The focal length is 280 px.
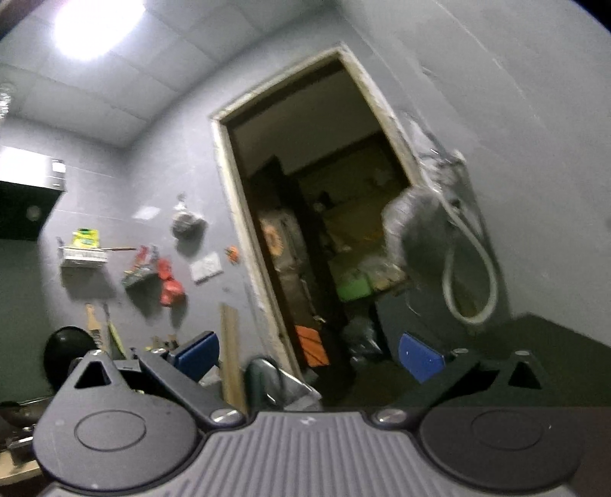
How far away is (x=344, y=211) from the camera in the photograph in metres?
2.354

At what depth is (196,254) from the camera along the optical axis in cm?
126.2

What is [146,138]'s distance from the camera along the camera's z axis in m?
1.469

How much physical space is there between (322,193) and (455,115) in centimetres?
189.3

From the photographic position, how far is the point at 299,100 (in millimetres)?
1684

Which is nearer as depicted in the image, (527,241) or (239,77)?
(527,241)

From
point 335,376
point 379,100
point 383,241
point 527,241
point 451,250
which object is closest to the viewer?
point 527,241

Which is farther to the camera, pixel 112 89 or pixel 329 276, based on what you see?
pixel 329 276

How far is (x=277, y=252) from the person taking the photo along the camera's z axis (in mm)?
2018

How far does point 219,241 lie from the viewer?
1.216 metres

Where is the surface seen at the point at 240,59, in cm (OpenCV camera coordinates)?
(-38.0, -114.0, 122.8)

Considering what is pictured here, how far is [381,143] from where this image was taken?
2.217 meters

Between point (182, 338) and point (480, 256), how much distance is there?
133.3cm

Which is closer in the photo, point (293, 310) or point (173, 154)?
point (173, 154)

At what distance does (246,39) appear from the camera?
1162 mm

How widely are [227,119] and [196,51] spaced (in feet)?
1.540

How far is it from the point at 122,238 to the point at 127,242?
0.135ft

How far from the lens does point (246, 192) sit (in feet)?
4.193

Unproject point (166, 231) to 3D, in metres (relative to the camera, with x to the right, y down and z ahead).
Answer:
(-0.748, -0.179, 1.342)

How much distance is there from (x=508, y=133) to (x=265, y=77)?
1201 millimetres

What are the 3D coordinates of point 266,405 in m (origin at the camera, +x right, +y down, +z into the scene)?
(-0.037, 0.119, 0.220)

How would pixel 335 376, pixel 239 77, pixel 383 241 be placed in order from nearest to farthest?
pixel 239 77 < pixel 335 376 < pixel 383 241

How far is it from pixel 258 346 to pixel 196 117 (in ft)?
4.030
